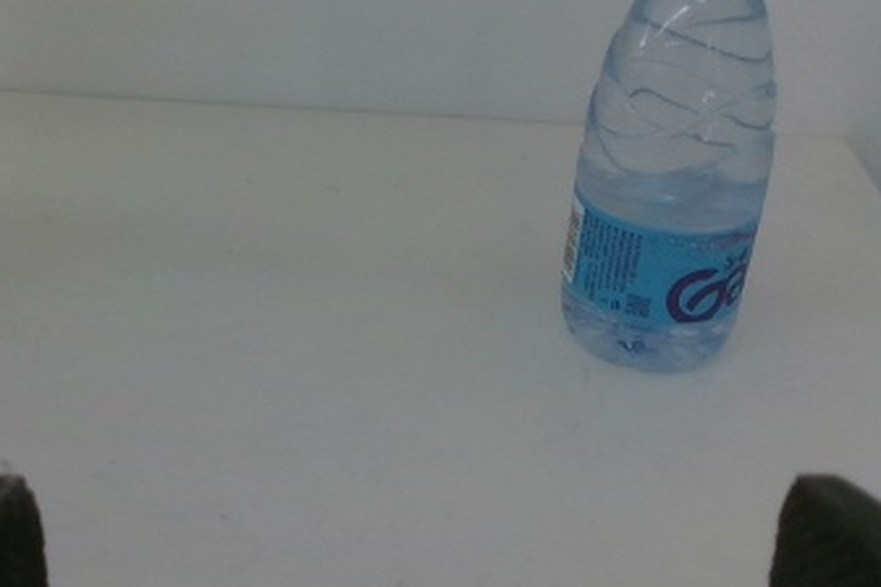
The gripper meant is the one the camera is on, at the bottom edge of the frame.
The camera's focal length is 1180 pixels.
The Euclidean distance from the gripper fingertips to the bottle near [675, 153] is 29.3 cm.
